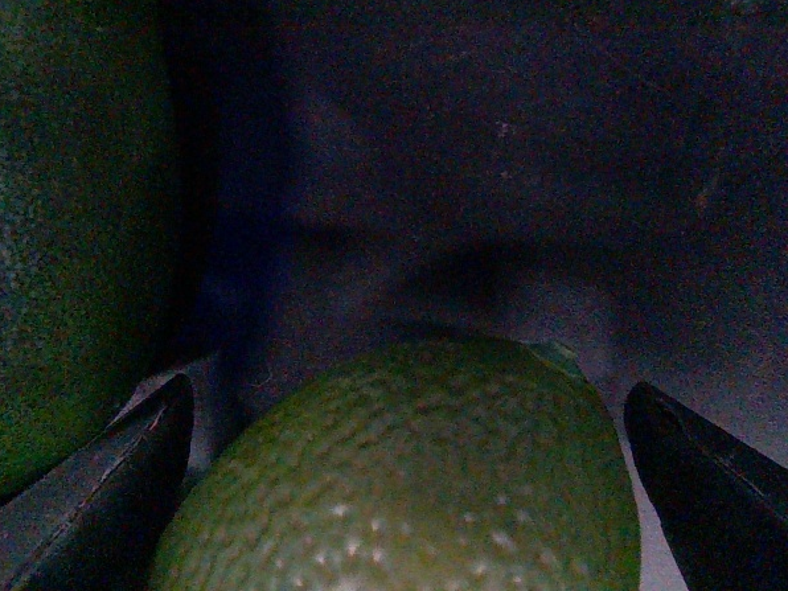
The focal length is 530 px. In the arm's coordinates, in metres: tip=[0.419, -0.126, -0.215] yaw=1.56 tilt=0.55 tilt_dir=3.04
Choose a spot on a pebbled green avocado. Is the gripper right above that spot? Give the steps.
Pebbled green avocado: pixel (405, 472)
Spot straight below the gripper: (406, 398)
Offset right in the picture ≈ -0.006 m
Offset up in the picture ≈ -0.001 m
Picture right, in the arm's axes = (cos(yaw), sin(yaw)) = (cos(1.56), sin(1.56)) = (0.011, 1.000)
Picture up, in the arm's axes = (-sin(yaw), cos(yaw)) = (-1.000, 0.011)
Move = offset right × picture right + offset up × picture up = -0.006 × (0.011, 1.000) + (-0.001) × (-1.000, 0.011) = (0.001, -0.006) m
Target = tip + move = (0.419, -0.126) + (0.001, -0.006) = (0.420, -0.132) m
Length of the move = √(0.001² + (-0.006)²) = 0.006 m
Lined up (within 0.02 m)? 0.006 < 0.02, so yes
